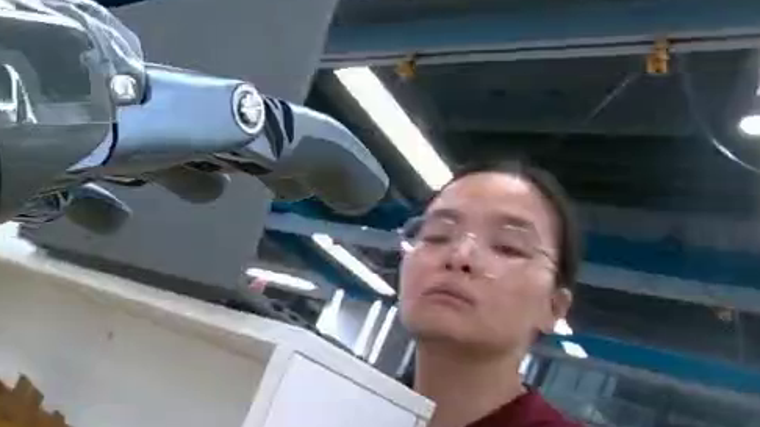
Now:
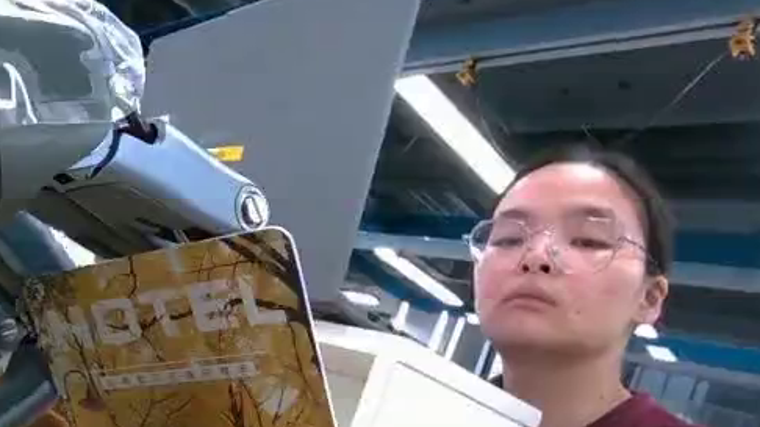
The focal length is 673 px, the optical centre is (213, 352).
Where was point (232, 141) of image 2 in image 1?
hidden
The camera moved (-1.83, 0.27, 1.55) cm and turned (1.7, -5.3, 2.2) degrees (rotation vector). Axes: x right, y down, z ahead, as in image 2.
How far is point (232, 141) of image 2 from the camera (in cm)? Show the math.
Same point in image 1: hidden, so can't triangulate
Estimated depth: about 56.2 cm
